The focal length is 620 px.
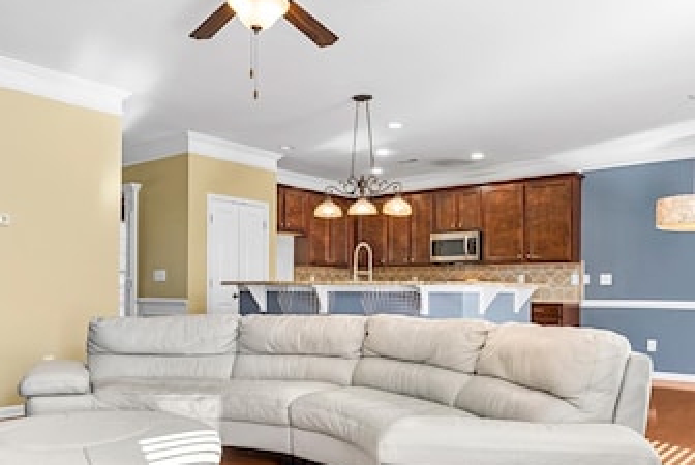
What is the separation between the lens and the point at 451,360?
3.23m

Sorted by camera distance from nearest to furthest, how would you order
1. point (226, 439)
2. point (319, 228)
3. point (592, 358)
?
point (592, 358)
point (226, 439)
point (319, 228)

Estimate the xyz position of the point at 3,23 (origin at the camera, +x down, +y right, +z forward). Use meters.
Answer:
(-1.29, -2.15, 4.02)

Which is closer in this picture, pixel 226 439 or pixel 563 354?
pixel 563 354

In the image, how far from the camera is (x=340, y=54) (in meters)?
4.40

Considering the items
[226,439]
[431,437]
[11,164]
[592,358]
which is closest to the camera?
[431,437]

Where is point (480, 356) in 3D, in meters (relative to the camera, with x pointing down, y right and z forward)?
(0.65, 0.69, 3.14)

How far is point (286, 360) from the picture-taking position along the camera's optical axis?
154 inches

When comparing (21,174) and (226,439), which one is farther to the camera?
(21,174)

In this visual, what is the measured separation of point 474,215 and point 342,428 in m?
5.60

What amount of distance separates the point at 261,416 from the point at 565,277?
5.20 m

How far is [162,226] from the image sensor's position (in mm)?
6894

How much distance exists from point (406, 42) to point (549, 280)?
4.54 meters

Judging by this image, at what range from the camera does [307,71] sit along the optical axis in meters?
4.74

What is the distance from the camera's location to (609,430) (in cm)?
204

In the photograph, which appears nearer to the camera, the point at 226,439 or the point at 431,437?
the point at 431,437

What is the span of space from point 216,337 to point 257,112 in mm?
2468

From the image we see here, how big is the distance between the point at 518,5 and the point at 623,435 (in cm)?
253

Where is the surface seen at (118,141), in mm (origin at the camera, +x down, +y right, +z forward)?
(-761, -1945, 5404)

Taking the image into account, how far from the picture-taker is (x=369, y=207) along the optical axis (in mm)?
5597

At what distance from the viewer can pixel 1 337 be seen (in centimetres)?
462

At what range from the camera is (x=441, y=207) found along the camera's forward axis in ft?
28.1

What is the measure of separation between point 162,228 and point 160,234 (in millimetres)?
83
